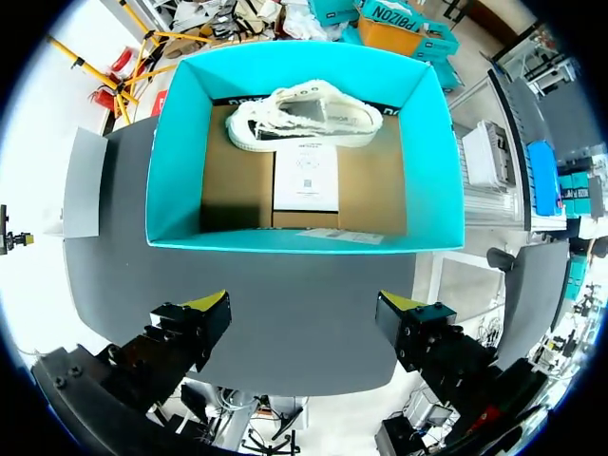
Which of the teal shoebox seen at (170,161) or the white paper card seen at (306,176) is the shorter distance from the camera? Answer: The teal shoebox, I think.
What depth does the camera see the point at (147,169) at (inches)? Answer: The point at (147,169) sits about 13.6 in away.
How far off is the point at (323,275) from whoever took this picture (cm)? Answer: The depth is 35.2 cm.
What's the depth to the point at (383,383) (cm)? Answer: Roughly 36.1 cm from the viewpoint.
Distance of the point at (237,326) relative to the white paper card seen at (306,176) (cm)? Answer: I get 31.9 cm.
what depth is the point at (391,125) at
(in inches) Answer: Approximately 13.5 in.
